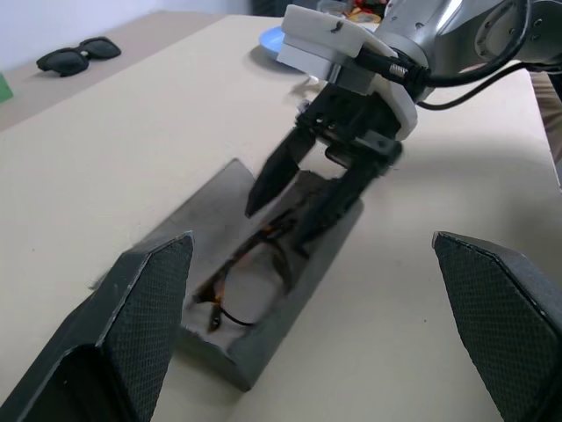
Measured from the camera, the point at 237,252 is 0.255 metres away.
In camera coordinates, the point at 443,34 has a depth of 0.225 metres.
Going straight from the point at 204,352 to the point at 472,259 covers 0.157 metres.
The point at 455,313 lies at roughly 0.092 metres from the camera.
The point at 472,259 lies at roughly 0.083 metres from the camera.
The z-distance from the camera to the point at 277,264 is 0.246 metres.
